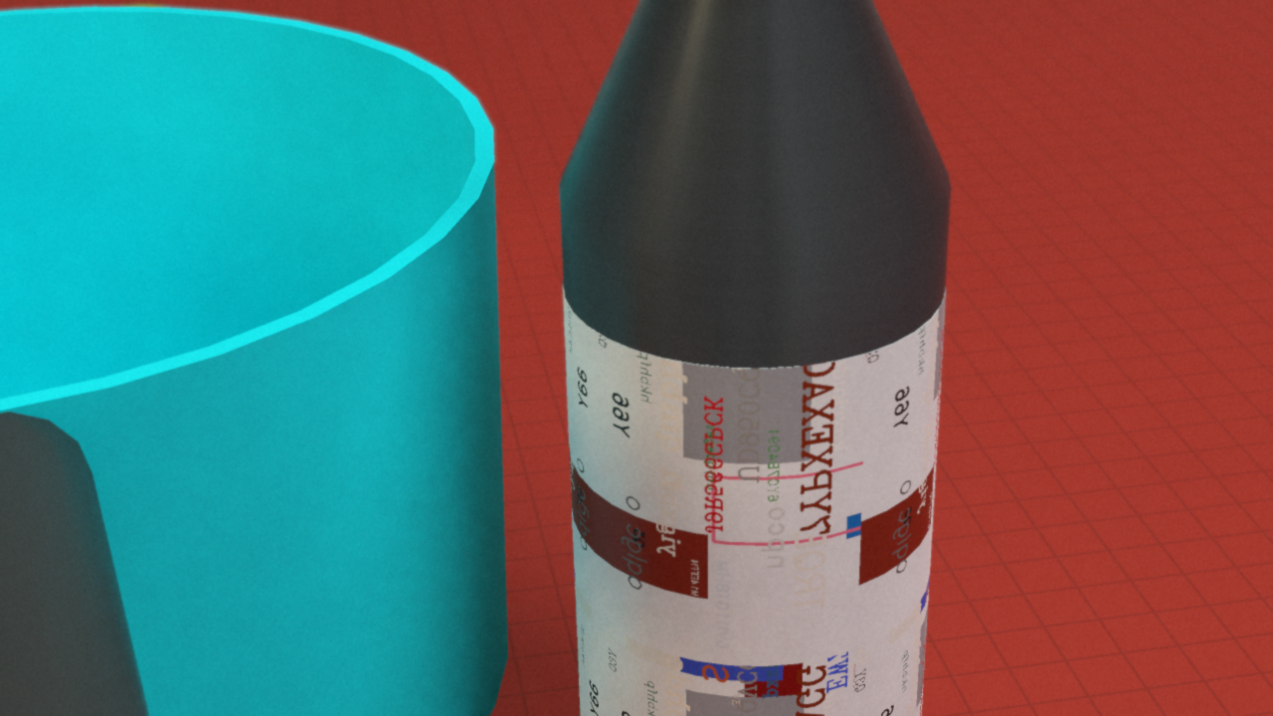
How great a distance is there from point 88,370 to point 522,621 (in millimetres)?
118

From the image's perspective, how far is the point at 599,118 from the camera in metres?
0.26

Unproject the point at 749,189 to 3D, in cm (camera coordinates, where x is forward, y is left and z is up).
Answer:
(24.7, -1.4, 2.1)

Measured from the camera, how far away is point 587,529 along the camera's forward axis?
0.931 feet

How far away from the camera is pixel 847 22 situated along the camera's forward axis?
0.821 feet

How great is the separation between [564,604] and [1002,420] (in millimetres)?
114

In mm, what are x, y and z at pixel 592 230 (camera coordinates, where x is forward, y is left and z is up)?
(258, 6, 17)

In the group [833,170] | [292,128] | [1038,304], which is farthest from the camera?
[1038,304]

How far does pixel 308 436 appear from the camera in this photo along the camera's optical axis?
26.9cm

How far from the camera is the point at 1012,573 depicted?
374 mm

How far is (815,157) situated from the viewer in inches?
9.75

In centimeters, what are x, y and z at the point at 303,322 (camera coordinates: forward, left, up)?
(26.1, 4.4, 0.5)

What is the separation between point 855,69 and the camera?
250 mm

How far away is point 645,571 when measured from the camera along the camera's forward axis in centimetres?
27.5

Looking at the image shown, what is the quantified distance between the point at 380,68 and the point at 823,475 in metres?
0.14

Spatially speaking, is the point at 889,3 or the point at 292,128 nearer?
the point at 292,128

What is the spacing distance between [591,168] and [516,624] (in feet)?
0.42

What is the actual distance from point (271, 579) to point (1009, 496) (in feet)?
0.58

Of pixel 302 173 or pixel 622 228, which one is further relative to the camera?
pixel 302 173

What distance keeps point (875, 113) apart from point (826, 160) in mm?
10

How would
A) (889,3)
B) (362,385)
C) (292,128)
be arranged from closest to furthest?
1. (362,385)
2. (292,128)
3. (889,3)

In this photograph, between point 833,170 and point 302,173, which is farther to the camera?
point 302,173

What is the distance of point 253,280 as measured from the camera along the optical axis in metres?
0.40
